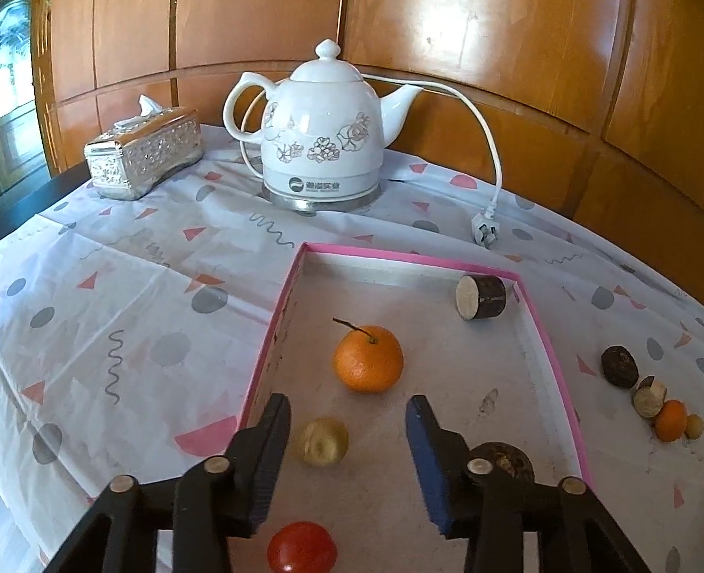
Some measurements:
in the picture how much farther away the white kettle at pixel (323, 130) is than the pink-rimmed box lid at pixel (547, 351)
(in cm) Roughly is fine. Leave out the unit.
11
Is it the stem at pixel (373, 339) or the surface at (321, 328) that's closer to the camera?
stem at pixel (373, 339)
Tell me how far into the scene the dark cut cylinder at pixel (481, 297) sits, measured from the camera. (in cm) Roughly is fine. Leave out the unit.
22
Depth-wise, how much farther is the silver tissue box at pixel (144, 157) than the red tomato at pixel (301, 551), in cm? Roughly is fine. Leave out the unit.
27
